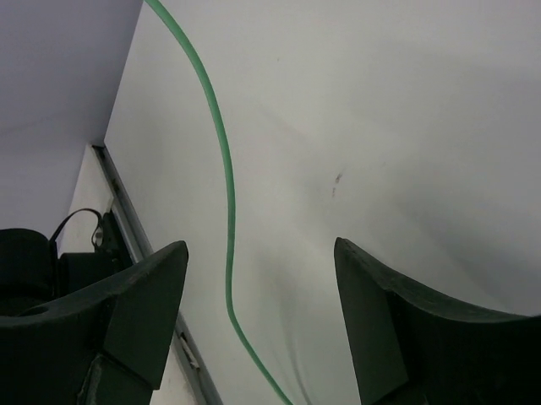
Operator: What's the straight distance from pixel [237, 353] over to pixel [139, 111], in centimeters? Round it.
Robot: Straight line: 33 centimeters.
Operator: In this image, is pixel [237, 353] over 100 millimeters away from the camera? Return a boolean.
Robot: True
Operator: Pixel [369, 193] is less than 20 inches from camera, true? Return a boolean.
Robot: True
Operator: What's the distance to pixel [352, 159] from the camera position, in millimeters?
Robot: That's 178 millimeters.
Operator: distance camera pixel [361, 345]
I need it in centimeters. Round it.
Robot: Maybe 11 centimeters.
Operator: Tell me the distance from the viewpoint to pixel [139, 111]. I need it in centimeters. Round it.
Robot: It's about 42 centimeters away.
